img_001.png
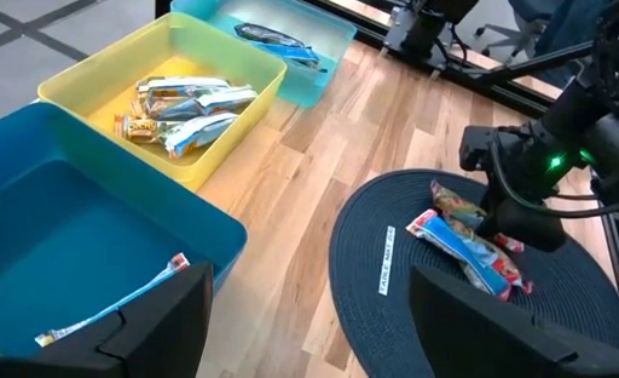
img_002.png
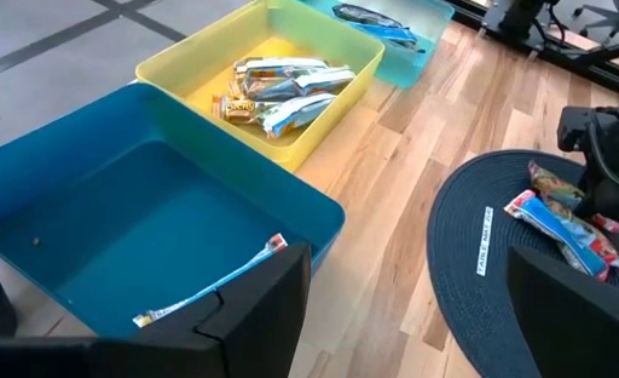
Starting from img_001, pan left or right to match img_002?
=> left
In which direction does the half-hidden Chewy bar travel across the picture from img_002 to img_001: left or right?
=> left
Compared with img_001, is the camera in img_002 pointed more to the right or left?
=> left
